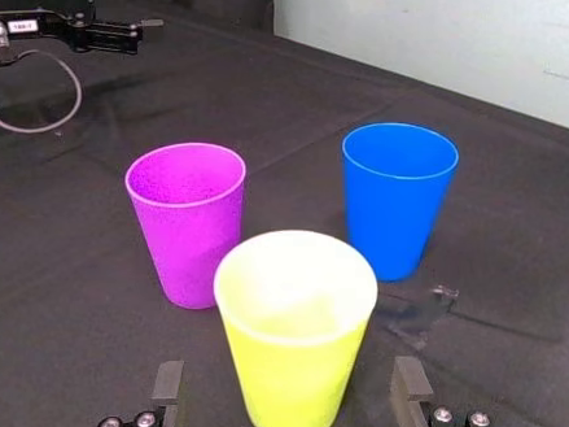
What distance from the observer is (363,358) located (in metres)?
0.27

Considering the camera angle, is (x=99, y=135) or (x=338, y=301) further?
(x=99, y=135)

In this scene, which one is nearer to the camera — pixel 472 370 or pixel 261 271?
pixel 261 271

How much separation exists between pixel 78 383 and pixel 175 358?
5.1 cm

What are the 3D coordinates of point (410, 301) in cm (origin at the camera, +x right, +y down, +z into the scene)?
(7.4, 5.2, 30.8)

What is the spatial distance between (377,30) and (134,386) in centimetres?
81.5

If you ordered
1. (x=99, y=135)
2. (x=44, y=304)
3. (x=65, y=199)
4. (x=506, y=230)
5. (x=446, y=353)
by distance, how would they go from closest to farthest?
1. (x=446, y=353)
2. (x=44, y=304)
3. (x=506, y=230)
4. (x=65, y=199)
5. (x=99, y=135)

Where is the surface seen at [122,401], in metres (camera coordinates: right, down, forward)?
(-0.081, 0.094, 0.249)

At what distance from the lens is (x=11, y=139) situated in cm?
47.1

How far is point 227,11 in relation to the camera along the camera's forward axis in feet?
3.17

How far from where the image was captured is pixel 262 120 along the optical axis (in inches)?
19.89

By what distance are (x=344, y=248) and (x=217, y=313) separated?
0.11 m

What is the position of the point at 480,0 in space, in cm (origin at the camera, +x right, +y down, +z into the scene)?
(28.7, -31.3, 76.4)

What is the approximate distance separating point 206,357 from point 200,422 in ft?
0.12

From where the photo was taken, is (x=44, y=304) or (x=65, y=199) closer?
(x=44, y=304)

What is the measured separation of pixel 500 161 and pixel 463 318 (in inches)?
7.65

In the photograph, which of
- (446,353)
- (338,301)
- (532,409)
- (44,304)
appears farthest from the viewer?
(44,304)

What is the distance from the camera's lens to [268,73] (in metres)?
0.60

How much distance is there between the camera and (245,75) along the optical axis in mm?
598

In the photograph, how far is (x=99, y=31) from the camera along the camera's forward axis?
403mm

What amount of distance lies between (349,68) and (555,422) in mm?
464

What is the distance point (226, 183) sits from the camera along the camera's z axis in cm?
29.7

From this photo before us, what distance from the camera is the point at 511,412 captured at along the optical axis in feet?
0.82
